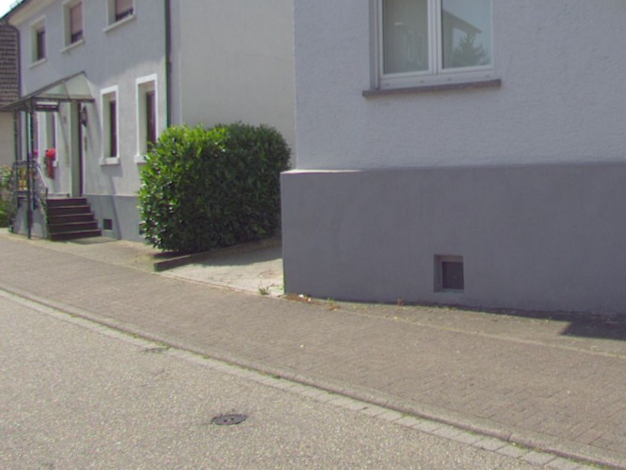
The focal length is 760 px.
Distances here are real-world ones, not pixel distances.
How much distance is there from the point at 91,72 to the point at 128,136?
9.38 feet

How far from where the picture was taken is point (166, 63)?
14179 mm

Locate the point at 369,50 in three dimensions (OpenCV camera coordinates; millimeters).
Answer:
(615, -1955, 8222)

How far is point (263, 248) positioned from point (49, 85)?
10.6 m

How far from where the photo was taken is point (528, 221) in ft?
23.3

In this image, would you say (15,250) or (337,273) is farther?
(15,250)

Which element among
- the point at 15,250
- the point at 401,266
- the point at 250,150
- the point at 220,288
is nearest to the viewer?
the point at 401,266

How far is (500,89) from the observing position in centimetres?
730

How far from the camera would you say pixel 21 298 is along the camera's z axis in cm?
1049

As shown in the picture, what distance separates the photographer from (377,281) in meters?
8.22

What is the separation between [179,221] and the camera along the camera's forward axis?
1256cm

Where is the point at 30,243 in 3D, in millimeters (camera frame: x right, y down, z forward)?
(-5930, 121, 17688)

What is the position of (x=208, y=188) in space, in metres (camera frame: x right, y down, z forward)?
(-1.62, -0.74, 12.57)

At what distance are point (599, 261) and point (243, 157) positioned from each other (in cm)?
775

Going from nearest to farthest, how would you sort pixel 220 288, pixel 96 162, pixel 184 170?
pixel 220 288
pixel 184 170
pixel 96 162

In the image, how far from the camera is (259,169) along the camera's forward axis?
1360cm

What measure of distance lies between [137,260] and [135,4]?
218 inches

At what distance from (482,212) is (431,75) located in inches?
62.1

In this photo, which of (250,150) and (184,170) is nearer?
(184,170)

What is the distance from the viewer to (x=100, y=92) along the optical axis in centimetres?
1772

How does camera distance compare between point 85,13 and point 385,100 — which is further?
point 85,13

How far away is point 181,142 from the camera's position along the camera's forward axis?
12.8 m

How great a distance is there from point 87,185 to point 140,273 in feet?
25.4
